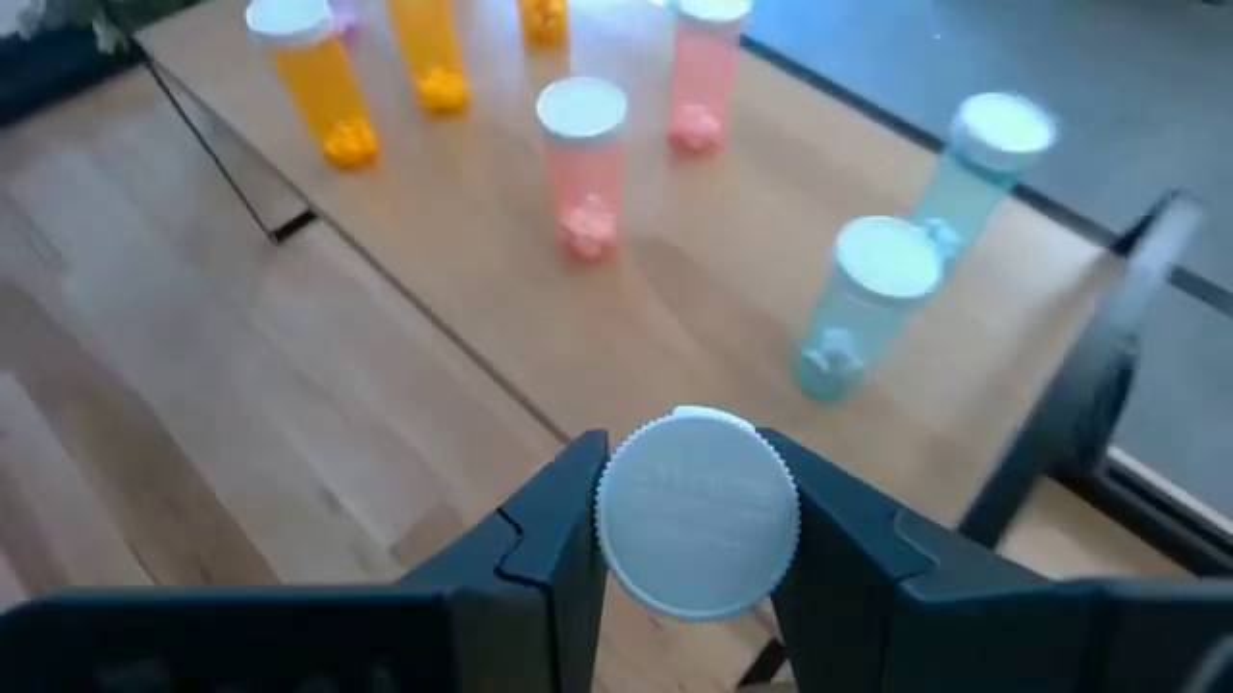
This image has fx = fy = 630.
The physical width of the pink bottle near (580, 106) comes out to 2.3 centimetres.
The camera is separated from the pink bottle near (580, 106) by 18.4 centimetres.
